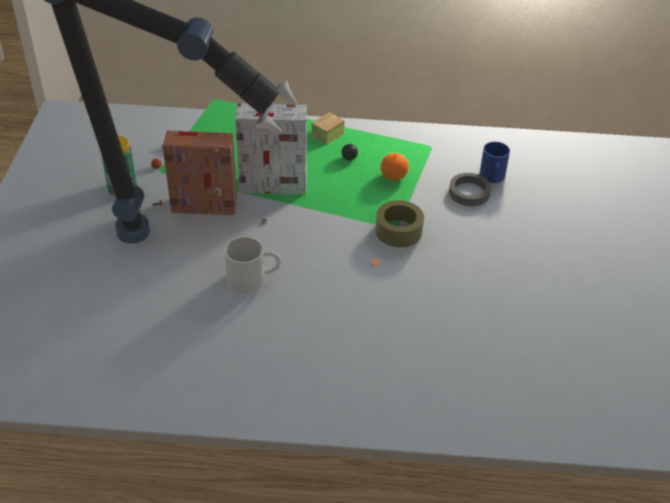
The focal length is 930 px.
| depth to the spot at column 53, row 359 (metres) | 1.88 |
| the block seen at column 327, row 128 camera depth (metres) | 2.40 |
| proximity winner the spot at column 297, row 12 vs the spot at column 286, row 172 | spot at column 286, row 172 |
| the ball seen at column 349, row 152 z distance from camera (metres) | 2.34 |
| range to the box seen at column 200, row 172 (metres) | 2.12 |
